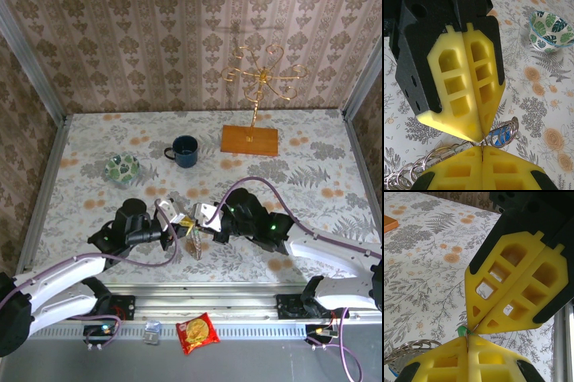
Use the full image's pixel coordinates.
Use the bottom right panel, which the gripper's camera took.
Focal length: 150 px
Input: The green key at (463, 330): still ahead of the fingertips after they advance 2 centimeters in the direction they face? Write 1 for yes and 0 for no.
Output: 0
